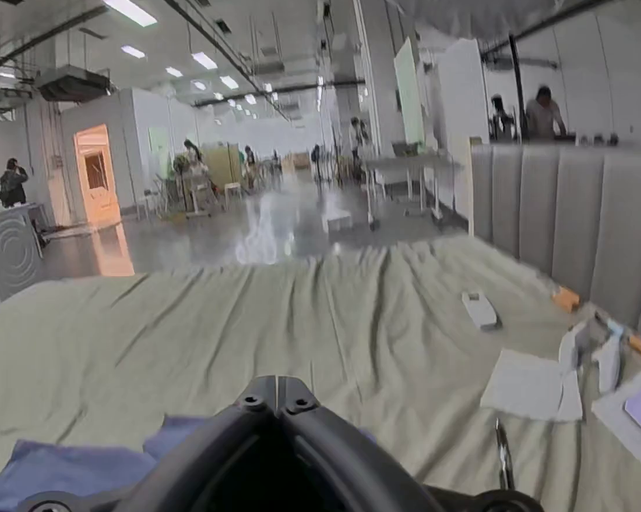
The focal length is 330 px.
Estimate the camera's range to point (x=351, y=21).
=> Point (x=351, y=21) has a depth from the camera of 629.8 cm.
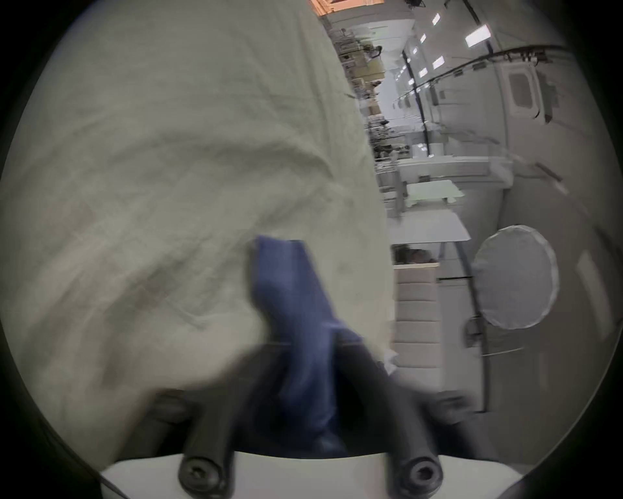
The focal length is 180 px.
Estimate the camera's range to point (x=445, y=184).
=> Point (x=445, y=184) has a depth from the camera of 363.5 cm.
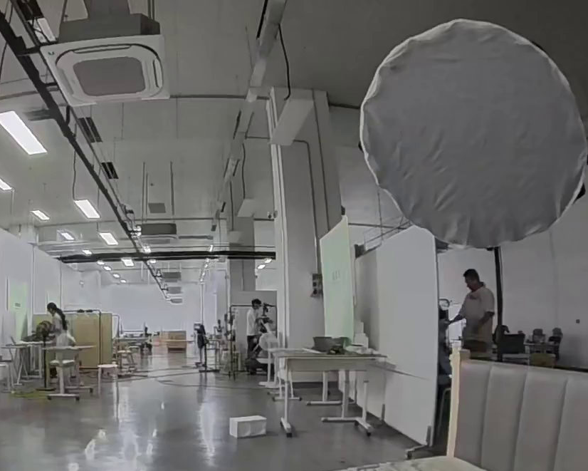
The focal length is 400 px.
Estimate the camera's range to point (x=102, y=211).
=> Point (x=102, y=211) has a depth from the camera of 798.4 cm.
